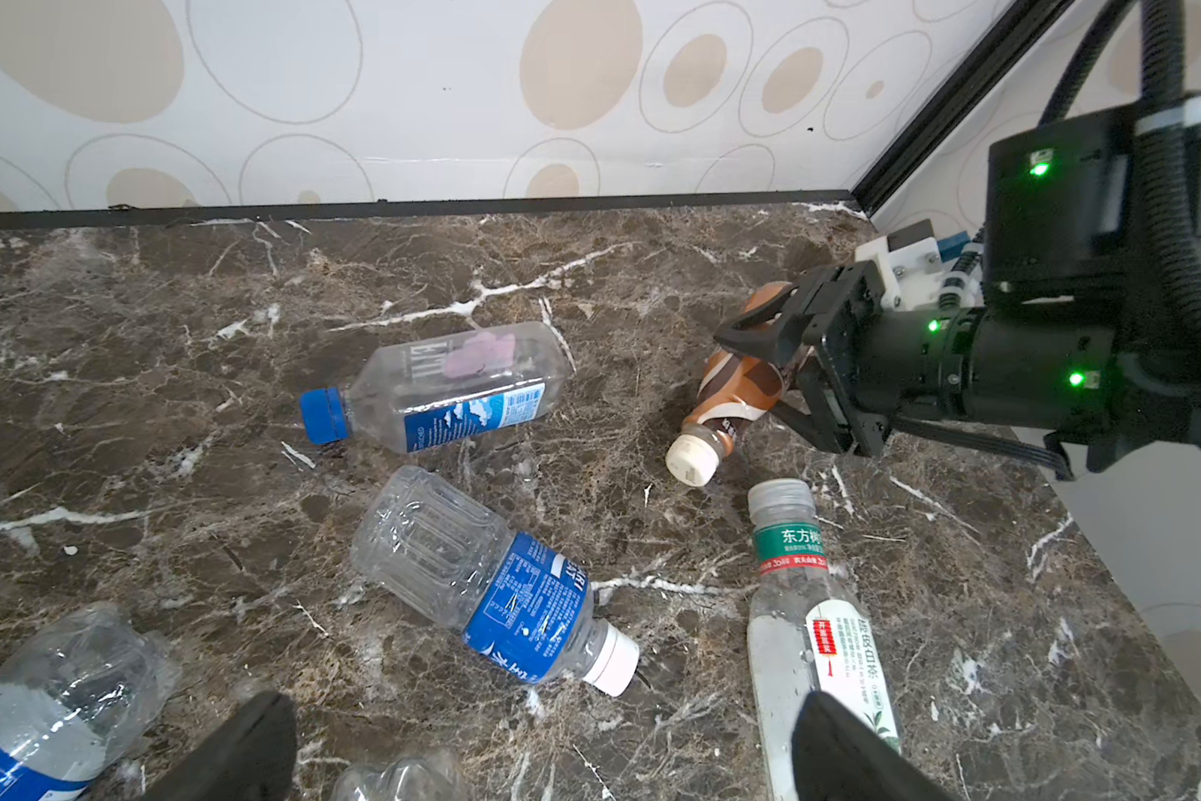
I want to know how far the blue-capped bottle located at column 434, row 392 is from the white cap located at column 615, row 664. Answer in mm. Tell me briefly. Approximately 174 millimeters.
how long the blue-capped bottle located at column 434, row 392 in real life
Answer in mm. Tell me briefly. About 165 millimeters.
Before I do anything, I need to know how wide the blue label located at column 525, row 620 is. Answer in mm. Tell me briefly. About 46 millimeters, judging by the image.
